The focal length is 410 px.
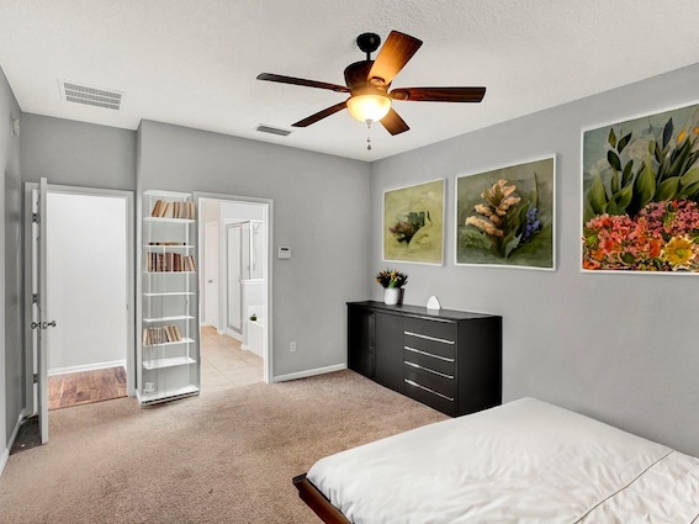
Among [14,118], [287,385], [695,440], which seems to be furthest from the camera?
[287,385]

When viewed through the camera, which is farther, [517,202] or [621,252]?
[517,202]

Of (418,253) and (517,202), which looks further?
(418,253)

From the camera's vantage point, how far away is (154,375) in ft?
13.4

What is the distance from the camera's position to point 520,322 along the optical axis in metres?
3.76

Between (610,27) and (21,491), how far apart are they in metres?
4.41

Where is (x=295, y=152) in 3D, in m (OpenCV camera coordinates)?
(-0.65, -1.31, 4.95)

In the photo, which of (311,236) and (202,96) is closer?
(202,96)

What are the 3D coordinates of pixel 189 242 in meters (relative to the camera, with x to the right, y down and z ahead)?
(-1.63, -0.20, 4.19)

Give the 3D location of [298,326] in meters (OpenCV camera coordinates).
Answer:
(-0.61, 0.77, 4.98)

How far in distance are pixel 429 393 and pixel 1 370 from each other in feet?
11.3

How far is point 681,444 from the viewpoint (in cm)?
276

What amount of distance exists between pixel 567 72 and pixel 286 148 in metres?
3.01

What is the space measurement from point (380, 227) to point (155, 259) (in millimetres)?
2755

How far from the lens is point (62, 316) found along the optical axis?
5.12m

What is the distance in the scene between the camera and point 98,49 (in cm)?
259

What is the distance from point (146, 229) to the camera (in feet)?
13.3

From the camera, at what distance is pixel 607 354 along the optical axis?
3143mm

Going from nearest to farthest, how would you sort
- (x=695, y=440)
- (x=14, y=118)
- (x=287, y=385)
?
(x=695, y=440) → (x=14, y=118) → (x=287, y=385)

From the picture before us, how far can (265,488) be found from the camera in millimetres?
2598

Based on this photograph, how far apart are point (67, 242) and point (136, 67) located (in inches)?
129

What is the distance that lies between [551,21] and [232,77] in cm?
207

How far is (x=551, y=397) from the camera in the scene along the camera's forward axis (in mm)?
3501
